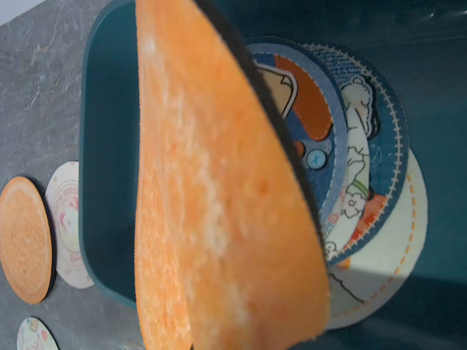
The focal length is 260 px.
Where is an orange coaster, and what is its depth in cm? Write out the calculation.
Location: (21, 218)
Opposite edges: (16, 177), (31, 303)
Span in pixels = √((31 − 16)² + (303 − 177)²) = 127 px
Physical span ≈ 21.5 cm
Depth = focal length × physical span ÷ span in pixels = 260 × 21.5 ÷ 127 = 44.0 cm
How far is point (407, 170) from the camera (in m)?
0.175
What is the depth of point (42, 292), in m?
0.437
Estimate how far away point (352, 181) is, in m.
0.182
